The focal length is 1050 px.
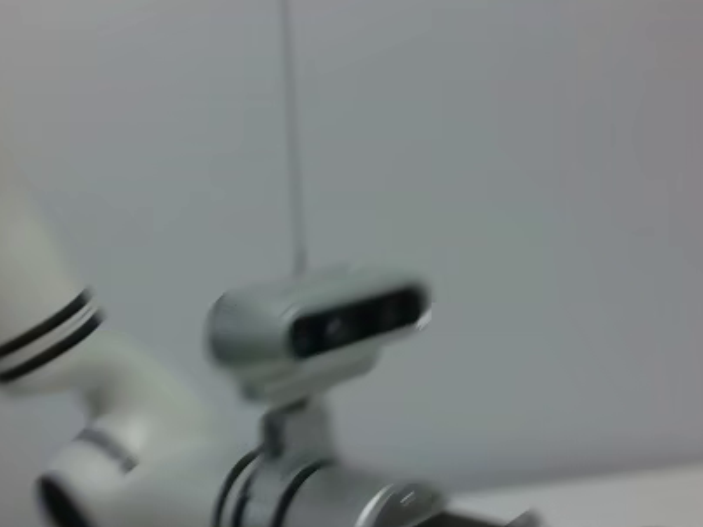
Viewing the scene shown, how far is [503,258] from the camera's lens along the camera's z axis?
89.8cm

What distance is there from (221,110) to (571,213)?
1.006ft

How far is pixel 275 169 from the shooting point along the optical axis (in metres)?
0.861

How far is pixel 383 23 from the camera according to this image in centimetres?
86.1

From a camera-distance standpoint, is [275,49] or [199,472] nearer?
[199,472]

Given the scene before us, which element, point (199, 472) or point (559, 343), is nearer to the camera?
point (199, 472)

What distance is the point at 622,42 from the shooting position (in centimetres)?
88.5

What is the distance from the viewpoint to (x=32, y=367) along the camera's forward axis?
497 mm

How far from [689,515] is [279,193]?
40.2cm

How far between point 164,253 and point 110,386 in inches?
13.59

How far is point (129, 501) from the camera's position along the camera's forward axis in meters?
0.503

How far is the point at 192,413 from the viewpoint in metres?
0.528

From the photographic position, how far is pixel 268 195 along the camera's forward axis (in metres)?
0.863

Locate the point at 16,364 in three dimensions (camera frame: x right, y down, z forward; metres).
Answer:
(-0.158, 0.048, 0.495)

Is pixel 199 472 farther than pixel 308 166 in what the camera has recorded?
No

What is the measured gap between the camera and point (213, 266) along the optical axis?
86.3 centimetres

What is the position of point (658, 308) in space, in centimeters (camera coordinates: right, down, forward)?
(26.5, 3.9, 91.8)

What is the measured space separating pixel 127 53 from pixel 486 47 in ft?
0.953

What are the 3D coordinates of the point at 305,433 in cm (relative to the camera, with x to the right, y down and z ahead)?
(-2.1, 7.8, 47.7)

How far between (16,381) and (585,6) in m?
0.581

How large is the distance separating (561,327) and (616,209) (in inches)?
4.38
